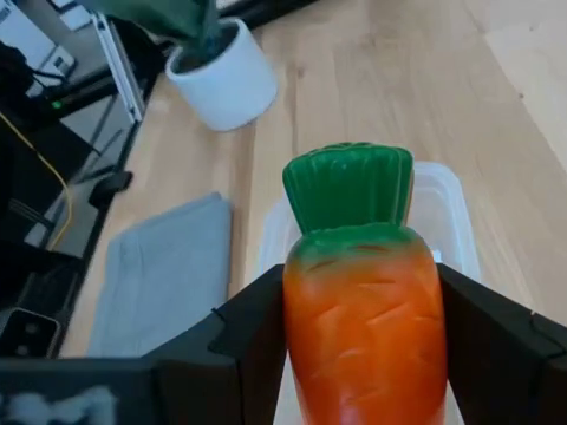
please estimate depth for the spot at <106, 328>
320 mm.
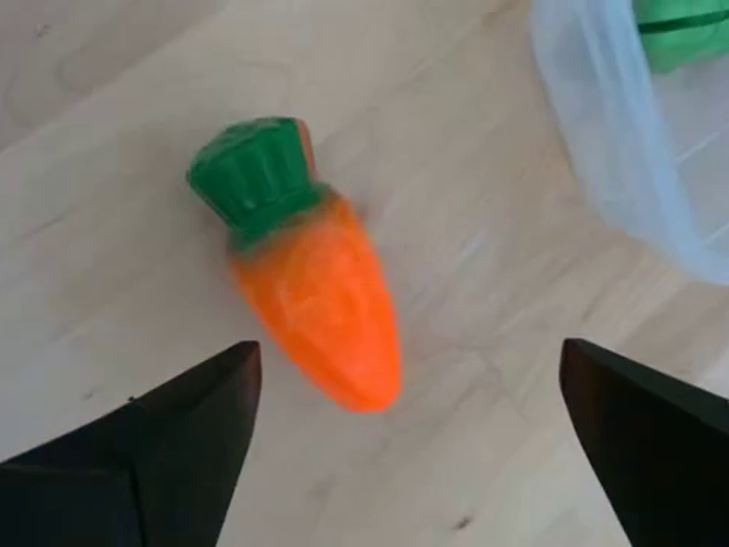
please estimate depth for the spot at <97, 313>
144 mm.
